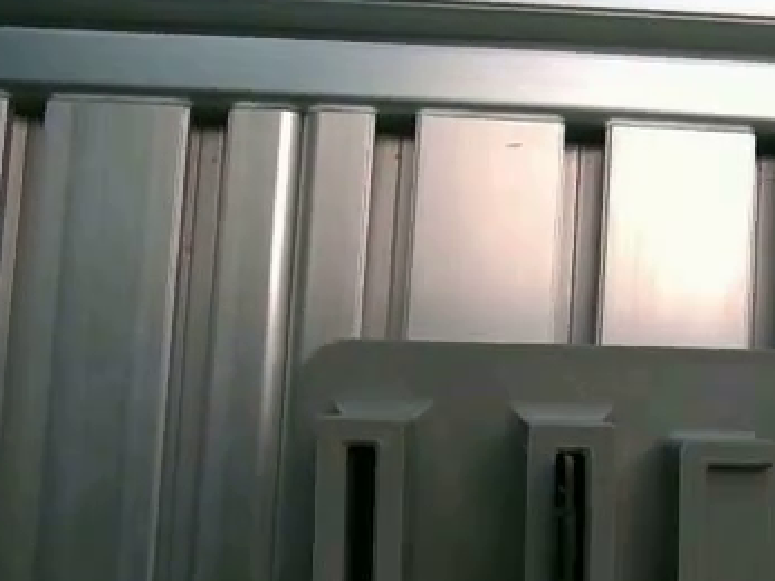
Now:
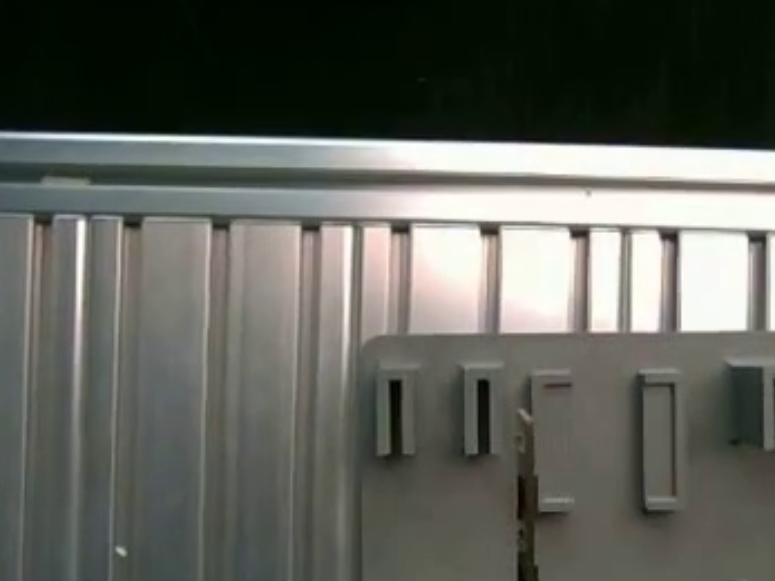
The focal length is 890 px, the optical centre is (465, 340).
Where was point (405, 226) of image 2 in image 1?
[406, 116]
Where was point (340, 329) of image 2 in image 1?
[261, 326]
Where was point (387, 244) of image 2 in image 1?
[366, 152]
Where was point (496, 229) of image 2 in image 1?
[600, 125]
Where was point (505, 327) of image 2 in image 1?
[614, 333]
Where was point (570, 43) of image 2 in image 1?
hidden
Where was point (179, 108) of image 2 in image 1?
hidden
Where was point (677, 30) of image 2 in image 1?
out of view
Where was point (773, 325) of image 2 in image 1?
out of view
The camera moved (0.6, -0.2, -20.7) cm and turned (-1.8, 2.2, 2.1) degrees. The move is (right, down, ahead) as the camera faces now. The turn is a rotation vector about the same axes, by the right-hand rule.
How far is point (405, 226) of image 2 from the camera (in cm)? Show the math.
In image 1: (406, 116)
Lens distortion: small
With the camera's turn undone = (406, 116) rotated by (1.8, -2.2, -2.1) degrees = (362, 88)
Disparity in y = 88 - 226 = -138 px
Pixels from centre = 88 - 340 = -252 px
Depth = (focal length * move down - pixels from centre * move ahead) / disparity = (890 * (-0.2) - (-252) * (-20.7)) / (-138) = (-178 - 5216.4) / (-138) = -5394.4 / (-138) = 39.1 cm
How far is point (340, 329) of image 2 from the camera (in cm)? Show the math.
In image 1: (261, 326)
Lens distortion: small
With the camera's turn undone = (261, 326) rotated by (1.8, -2.2, -2.1) degrees = (224, 306)
Disparity in x = 224 - 340 = -116 px
Pixels from centre = 224 - 465 = -241 px
Depth = (focal length * move right - pixels from centre * move ahead) / disparity = (890 * 0.6 - (-241) * (-20.7)) / (-116) = (534 - 4988.7) / (-116) = -4454.7 / (-116) = 38.4 cm
